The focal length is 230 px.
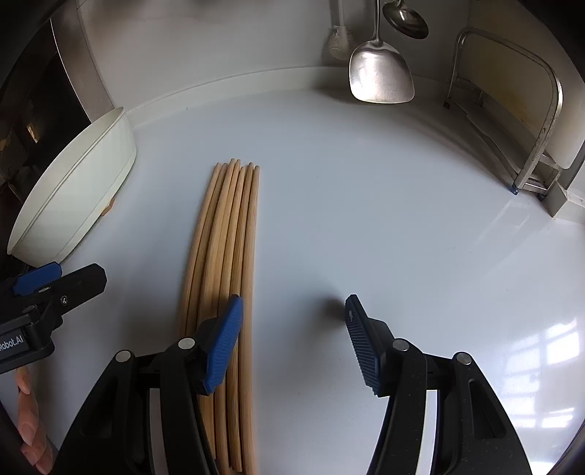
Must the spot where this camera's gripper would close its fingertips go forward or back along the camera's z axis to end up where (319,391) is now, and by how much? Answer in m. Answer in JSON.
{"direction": "back", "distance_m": 0.027}

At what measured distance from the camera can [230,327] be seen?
0.314 feet

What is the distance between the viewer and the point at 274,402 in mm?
100

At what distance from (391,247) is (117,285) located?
220 millimetres

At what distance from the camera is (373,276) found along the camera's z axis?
132 mm

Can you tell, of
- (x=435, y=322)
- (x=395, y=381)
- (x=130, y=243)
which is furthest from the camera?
(x=130, y=243)

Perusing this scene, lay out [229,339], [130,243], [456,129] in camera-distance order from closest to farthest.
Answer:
[229,339] < [130,243] < [456,129]

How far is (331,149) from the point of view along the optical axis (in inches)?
7.91

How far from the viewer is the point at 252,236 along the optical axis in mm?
152

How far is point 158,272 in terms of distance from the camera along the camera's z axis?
15.0cm

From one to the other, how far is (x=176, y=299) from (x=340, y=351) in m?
0.11

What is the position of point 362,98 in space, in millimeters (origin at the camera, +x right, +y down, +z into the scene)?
(93, -201, 241)

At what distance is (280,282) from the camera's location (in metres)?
0.14

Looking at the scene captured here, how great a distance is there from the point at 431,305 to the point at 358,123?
212 millimetres

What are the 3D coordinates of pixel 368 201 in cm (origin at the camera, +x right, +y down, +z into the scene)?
(5.8, -3.6, 16.3)

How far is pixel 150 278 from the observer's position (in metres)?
0.15

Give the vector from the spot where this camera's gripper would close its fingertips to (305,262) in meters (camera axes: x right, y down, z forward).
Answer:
(0.007, -0.028, 0.013)

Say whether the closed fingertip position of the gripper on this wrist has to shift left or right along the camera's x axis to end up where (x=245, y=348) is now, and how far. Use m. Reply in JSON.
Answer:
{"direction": "left", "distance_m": 0.027}

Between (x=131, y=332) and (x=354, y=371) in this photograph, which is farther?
(x=131, y=332)

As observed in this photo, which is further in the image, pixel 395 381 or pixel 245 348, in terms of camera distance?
pixel 245 348

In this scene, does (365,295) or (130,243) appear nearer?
(365,295)

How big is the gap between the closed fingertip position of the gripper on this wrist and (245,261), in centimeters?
4.4

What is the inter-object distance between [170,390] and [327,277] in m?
0.11

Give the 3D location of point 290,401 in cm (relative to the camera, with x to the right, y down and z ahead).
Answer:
(-0.2, 8.2, 10.0)

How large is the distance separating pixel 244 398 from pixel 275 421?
22 mm

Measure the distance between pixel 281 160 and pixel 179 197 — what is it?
0.337 feet

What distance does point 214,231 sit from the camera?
0.491ft
